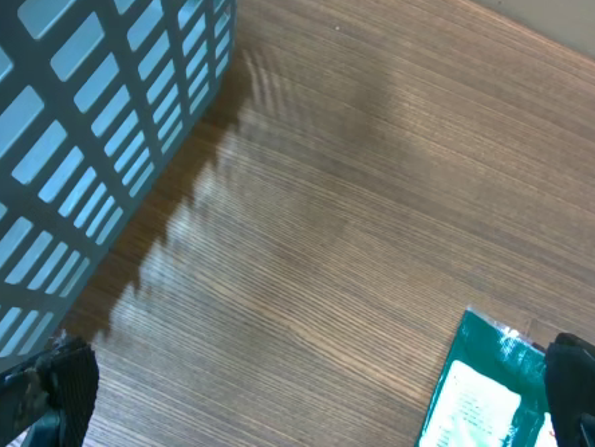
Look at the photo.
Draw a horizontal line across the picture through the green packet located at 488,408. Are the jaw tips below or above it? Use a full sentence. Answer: The jaw tips appear above the green packet located at 488,408 in the picture.
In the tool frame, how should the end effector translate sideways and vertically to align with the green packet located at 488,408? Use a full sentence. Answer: To center the green packet located at 488,408 on the tool axis, the gripper moves 11.5 cm to the right and 18.7 cm down.
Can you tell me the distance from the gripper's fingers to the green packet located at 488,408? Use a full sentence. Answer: The Euclidean distance from the gripper fingertips to the green packet located at 488,408 is 26.0 cm.
